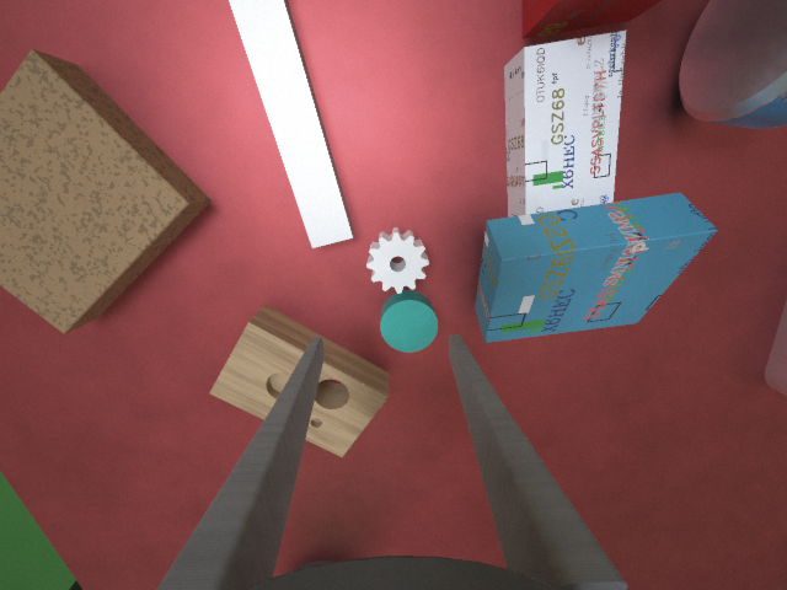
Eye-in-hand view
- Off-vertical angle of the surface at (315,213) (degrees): 90
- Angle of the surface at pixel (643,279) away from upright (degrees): 57
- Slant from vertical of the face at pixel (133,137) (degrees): 0
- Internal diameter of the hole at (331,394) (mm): 25
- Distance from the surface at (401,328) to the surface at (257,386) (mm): 108
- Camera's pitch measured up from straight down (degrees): 20
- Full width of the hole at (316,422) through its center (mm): 8
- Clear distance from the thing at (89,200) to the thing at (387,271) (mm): 108
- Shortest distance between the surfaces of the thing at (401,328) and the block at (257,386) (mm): 30
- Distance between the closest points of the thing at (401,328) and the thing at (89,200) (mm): 135
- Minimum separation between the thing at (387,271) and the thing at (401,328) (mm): 7
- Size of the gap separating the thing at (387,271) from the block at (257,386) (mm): 63
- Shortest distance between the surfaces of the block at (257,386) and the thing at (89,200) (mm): 73
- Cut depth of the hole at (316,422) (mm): 5
